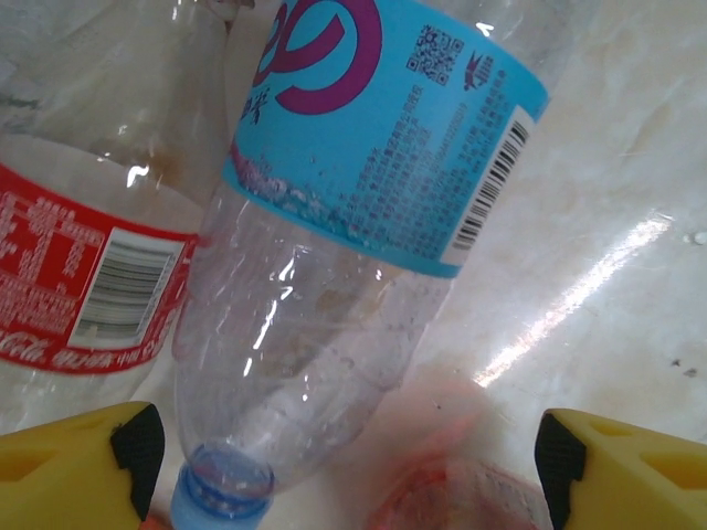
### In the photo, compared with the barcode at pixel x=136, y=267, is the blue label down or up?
up

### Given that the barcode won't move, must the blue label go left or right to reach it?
left

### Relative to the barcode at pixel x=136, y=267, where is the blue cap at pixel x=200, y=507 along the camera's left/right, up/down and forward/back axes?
right 0.7 cm / down 7.6 cm / forward 2.7 cm

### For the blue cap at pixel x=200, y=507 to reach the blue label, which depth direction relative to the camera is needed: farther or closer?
closer

